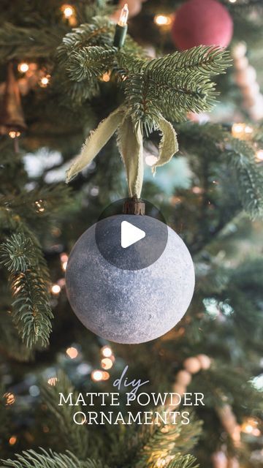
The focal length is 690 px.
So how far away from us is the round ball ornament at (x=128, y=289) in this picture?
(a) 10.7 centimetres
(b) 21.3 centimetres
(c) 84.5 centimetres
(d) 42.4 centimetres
d
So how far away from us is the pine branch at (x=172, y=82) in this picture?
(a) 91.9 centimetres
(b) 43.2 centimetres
b
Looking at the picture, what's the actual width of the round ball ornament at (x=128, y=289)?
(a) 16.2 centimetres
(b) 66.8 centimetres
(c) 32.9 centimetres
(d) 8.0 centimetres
d
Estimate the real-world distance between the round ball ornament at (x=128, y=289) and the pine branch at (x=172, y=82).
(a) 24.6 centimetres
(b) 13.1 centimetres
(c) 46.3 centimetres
b
